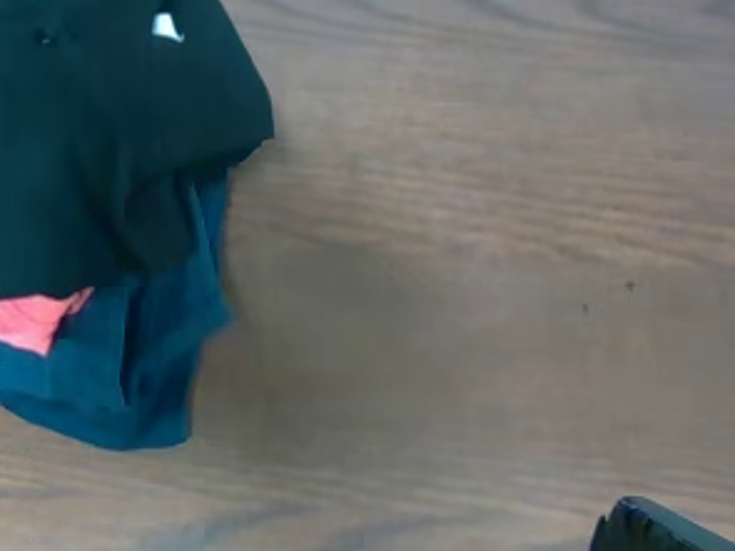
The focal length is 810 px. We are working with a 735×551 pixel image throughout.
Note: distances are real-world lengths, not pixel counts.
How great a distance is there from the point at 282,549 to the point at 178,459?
0.085 meters

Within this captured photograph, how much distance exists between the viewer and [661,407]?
0.568 meters

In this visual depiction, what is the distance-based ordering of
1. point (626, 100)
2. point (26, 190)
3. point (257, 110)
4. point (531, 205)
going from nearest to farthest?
point (26, 190) → point (257, 110) → point (531, 205) → point (626, 100)

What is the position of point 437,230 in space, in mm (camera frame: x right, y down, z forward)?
(47, -33, 604)

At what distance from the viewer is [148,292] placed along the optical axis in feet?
1.564

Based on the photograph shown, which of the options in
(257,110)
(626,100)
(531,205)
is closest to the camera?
(257,110)

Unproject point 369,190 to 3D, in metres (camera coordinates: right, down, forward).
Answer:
(-0.001, -0.063, 0.612)

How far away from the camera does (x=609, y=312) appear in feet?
1.945

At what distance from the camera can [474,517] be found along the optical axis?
520 mm

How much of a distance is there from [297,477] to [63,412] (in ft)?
0.503

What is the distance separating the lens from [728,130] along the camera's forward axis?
674 mm

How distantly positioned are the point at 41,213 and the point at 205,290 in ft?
0.382

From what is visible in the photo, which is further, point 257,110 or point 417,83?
point 417,83

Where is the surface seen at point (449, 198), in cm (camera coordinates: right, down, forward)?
(5.7, -5.7, 61.7)

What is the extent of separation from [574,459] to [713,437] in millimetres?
92

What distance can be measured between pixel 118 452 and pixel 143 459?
1.7 cm

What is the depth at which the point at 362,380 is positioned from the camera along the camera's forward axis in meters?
0.548

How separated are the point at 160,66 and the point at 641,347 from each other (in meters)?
0.367

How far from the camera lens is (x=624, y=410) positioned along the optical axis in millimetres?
563

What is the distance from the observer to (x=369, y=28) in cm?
68.0

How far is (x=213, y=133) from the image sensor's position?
456mm

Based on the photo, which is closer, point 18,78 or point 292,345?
point 18,78

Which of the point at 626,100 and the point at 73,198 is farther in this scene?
the point at 626,100
